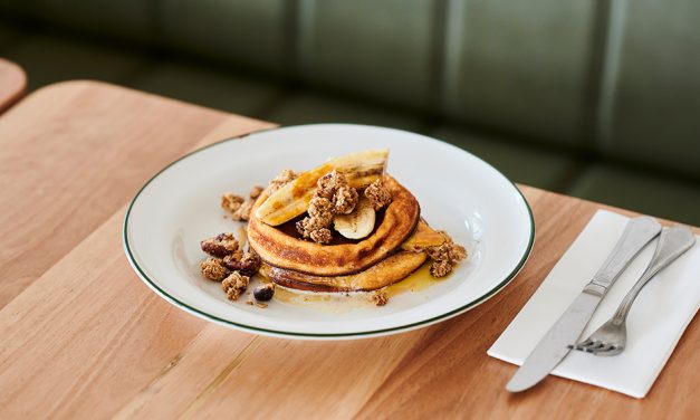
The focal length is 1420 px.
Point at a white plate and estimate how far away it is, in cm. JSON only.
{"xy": [304, 148], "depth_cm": 106.8}
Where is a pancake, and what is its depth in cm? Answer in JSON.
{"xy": [370, 275], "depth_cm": 92.1}
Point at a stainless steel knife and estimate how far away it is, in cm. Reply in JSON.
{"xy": [584, 306], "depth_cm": 90.4}
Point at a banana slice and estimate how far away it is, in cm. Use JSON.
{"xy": [307, 184], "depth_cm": 94.7}
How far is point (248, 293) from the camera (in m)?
0.93
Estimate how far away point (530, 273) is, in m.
0.96
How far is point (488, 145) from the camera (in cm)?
151.0
